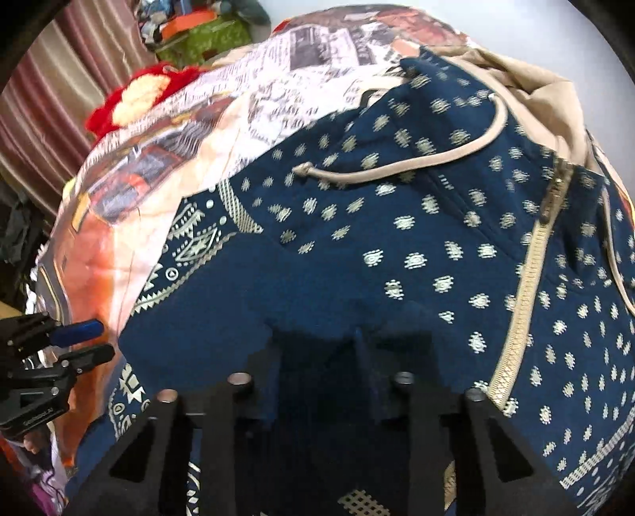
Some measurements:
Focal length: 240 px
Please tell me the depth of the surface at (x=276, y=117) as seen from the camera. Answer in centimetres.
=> 20.8 cm
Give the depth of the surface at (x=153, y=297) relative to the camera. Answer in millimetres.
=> 168 mm
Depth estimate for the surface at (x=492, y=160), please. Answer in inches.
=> 4.4 in
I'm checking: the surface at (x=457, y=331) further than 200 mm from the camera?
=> no
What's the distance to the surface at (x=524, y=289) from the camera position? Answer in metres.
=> 0.112 m
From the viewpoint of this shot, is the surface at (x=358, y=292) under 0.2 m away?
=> yes
